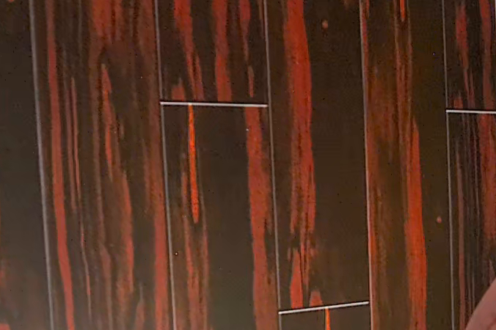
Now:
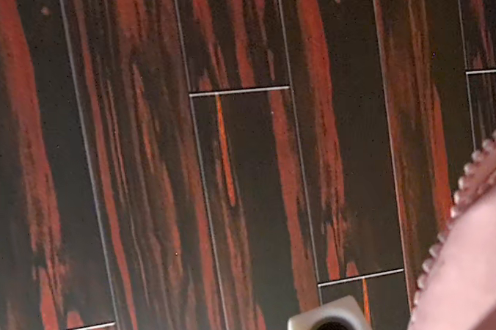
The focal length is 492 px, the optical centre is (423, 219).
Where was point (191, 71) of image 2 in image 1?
[164, 78]
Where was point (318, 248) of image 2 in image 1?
[283, 273]
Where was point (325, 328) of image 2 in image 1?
moved
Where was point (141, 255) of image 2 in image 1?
[89, 267]
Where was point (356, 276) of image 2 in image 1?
[320, 306]
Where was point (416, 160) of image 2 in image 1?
[390, 193]
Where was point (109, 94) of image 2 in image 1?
[72, 93]
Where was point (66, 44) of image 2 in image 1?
[30, 35]
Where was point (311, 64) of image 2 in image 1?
[292, 85]
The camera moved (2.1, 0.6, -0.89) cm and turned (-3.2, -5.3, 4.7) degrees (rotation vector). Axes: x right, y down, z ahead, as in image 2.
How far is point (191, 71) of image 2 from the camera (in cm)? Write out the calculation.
Same point in image 1: (164, 78)
Lens distortion: small, but non-square pixels can throw off triangulation
Depth by eye ≈ 55.7 cm
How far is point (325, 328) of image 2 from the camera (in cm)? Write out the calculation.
Same point in image 1: it moved, so can't triangulate
Depth by eye ≈ 21.2 cm
